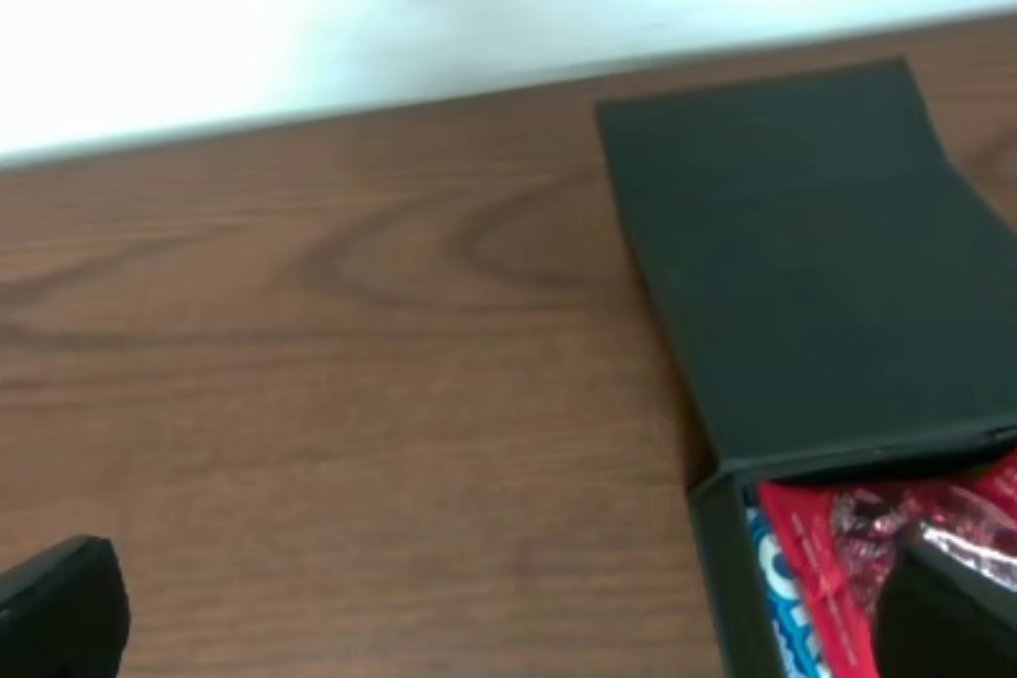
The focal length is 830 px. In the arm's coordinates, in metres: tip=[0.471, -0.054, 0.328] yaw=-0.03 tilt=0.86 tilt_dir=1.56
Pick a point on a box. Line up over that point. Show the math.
Box: at (879, 332)
Where the gripper would land: (500, 628)
Gap right in the image ~ 0.182 m
Gap up in the image ~ 0.133 m
Image right, in the arm's axes = (cos(yaw), sin(yaw)) = (cos(-0.03), sin(-0.03)) = (1.000, -0.030)
Image up, in the arm's axes = (-sin(yaw), cos(yaw)) = (0.030, 1.000)
Move = gap right * image right + gap up * image up = 0.182 * (1.000, -0.030) + 0.133 * (0.030, 1.000) = (0.186, 0.128) m
Target = tip + move = (0.471, -0.054) + (0.186, 0.128) = (0.657, 0.074) m
Length of the move = sqrt(0.186**2 + 0.128**2) = 0.226 m
Lined up to begin with (within 0.02 m)? 0.226 >= 0.02, so no
